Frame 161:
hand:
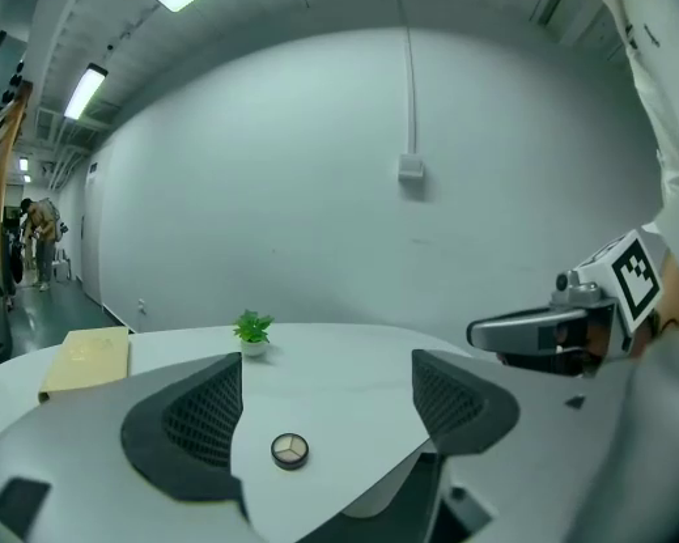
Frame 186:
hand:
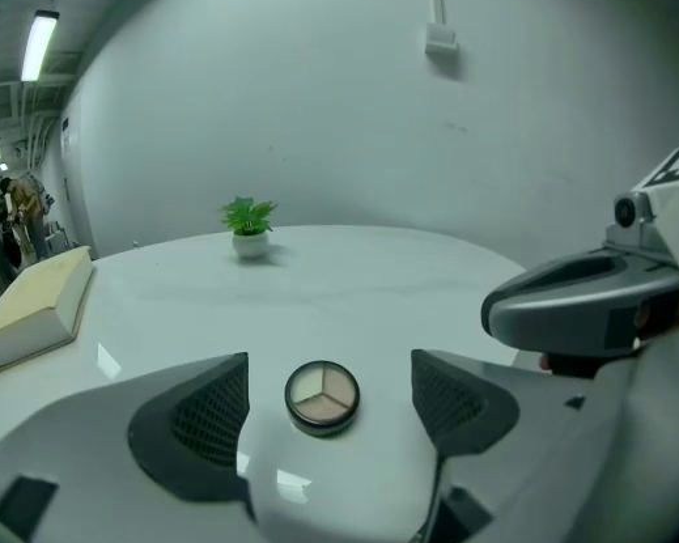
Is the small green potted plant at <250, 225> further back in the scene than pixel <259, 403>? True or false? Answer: true
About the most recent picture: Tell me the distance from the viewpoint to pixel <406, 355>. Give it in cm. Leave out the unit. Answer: 17.5
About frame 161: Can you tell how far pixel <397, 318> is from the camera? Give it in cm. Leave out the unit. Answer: 74.2
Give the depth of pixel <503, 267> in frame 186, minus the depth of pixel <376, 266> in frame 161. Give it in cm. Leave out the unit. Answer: -36.3
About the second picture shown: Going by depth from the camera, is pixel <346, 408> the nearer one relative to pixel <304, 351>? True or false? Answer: true
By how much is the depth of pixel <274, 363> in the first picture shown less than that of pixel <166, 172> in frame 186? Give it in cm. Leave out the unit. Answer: 29.4
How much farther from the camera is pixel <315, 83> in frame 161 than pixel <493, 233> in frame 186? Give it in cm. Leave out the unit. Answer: 12.4
